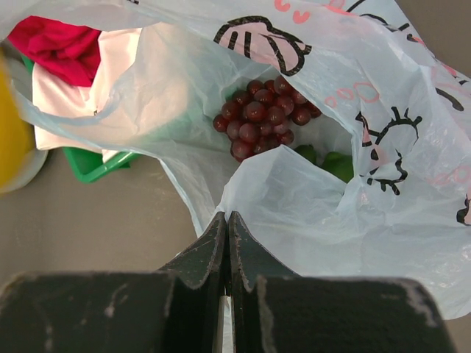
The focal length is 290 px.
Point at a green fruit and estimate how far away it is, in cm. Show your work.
Pixel: (310, 152)
Edge pixels: (299, 146), (316, 157)
Span in pixels = √((316 - 299)² + (157 - 146)²) = 20 px
Real span ≈ 2.3 cm
Depth = focal length · real span / span in pixels = 290 · 2.3 / 20 = 33.4 cm
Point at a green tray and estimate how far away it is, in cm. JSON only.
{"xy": [89, 168], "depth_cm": 38.9}
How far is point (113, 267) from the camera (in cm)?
44.1
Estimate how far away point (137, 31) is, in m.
0.374
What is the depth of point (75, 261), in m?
0.459
